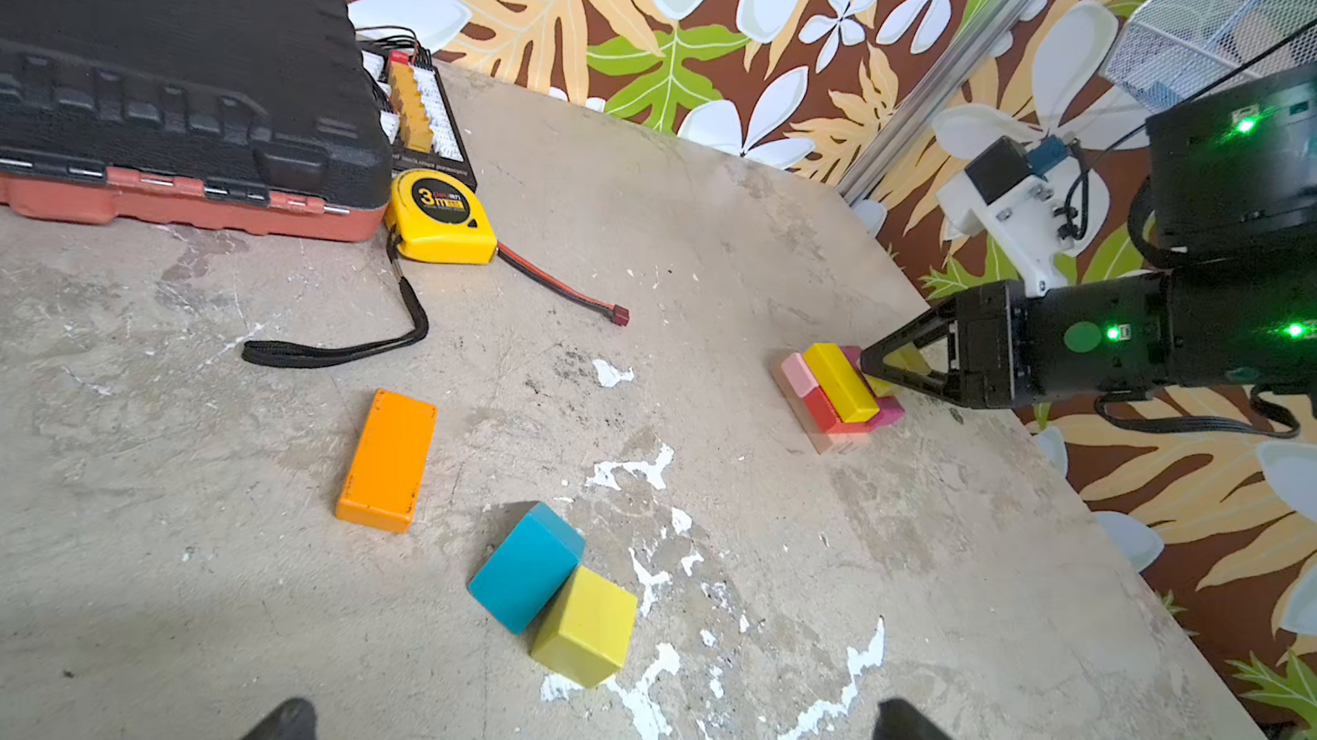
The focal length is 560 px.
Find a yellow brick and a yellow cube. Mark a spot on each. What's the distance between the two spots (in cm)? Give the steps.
Yellow brick: pixel (845, 389), depth: about 39.3 cm
Yellow cube: pixel (584, 636), depth: about 21.7 cm
Gap across the image: about 20.4 cm
Depth gap = 39.3 - 21.7 = 17.6 cm
Distance = sqrt(gap across the image^2 + depth gap^2) = sqrt(20.4^2 + 17.6^2) = 26.9 cm
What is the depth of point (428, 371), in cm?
29.2
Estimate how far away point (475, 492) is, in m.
0.265
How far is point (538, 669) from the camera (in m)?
0.233
